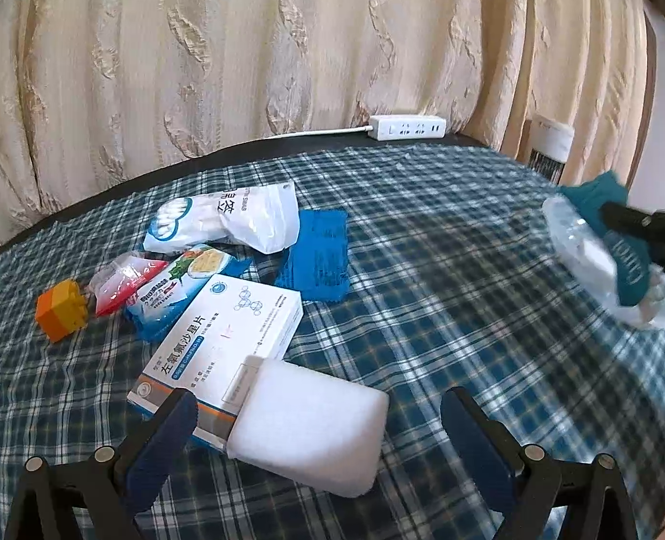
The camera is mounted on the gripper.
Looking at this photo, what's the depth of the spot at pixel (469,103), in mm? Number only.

558

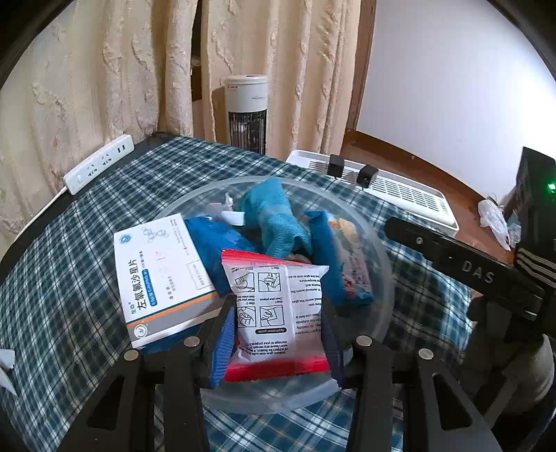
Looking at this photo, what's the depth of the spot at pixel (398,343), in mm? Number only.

151

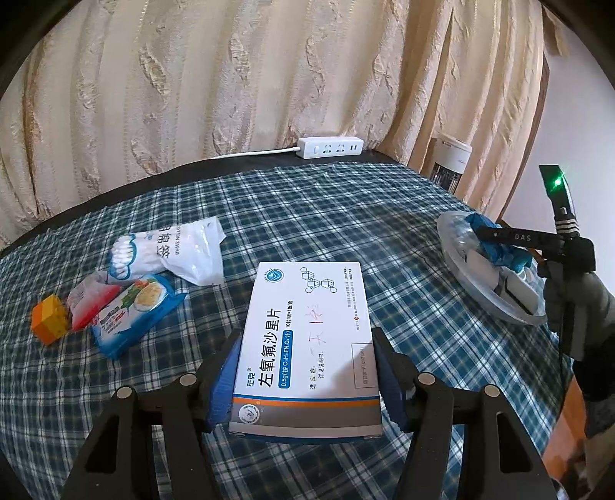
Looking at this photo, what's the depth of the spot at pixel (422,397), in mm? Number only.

67

